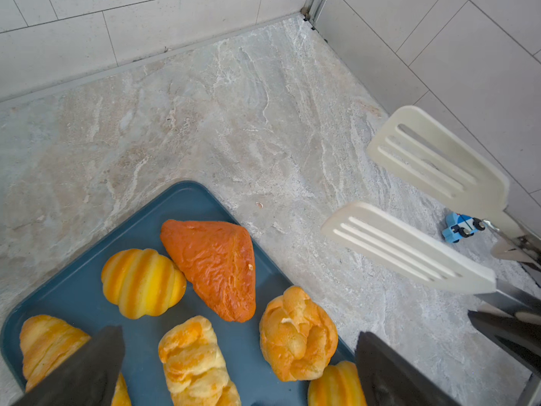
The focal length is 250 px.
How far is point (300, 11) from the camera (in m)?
0.614
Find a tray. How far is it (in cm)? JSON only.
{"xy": [68, 297], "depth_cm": 28.9}
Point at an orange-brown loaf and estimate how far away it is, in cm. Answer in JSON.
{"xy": [208, 247], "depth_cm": 29.4}
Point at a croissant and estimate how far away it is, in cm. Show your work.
Pixel: (201, 384)
Edge pixels: (166, 381), (223, 358)
Apparent size = sqrt((223 - 166)^2 + (381 - 358)^2) = 61 px
True size ≈ 5.8 cm
Depth = focal length * true size / apparent size = 250 * 5.8 / 61 = 23.8 cm
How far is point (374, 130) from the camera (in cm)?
48.8
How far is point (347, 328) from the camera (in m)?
0.342
